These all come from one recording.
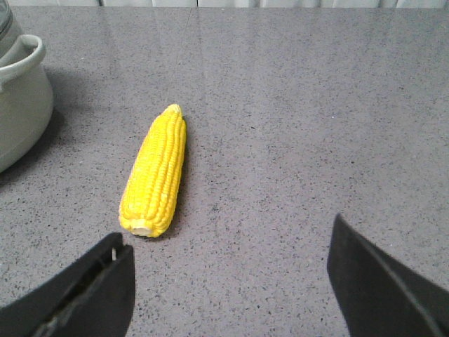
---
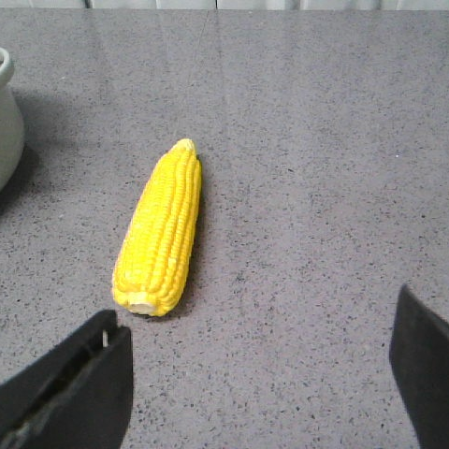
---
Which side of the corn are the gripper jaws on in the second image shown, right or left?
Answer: right
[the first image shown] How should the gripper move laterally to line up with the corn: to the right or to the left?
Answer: left
